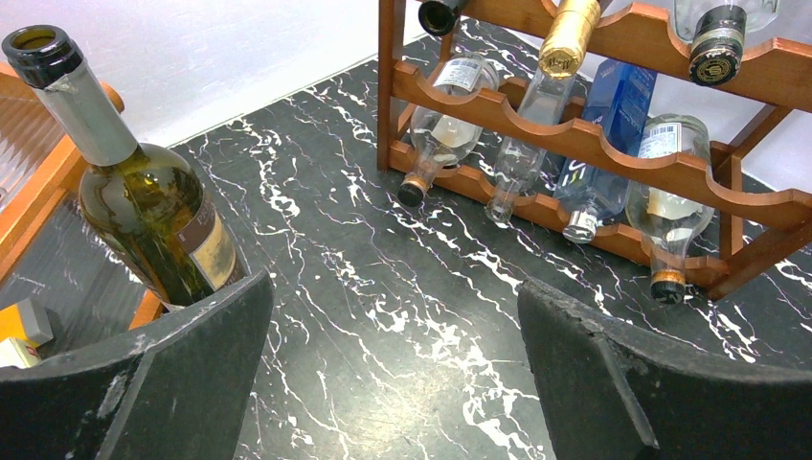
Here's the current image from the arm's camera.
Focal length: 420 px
First claim: the gold-printed cap at (562, 53) is closer to the camera than the blue bottle at (590, 194). Second claim: the blue bottle at (590, 194) is closer to the camera than the gold-printed cap at (562, 53). Which should be rejected, the first claim or the second claim?
[A] the second claim [B] the first claim
Answer: [A]
Would a rightward sideways sweep of the gripper, in the camera's view, be the direction that could clip the gold-printed cap at (562, 53)?
[A] no [B] yes
Answer: [B]
Would a gripper nudging the blue bottle at (590, 194) straight to the image's vertical midline push it right or left?
[A] left [B] right
Answer: [A]
If a ripple spread out evenly in all directions from the camera, which object would it pass second, the blue bottle at (590, 194) or the gold-printed cap at (562, 53)?
[A] the blue bottle [B] the gold-printed cap
Answer: [A]
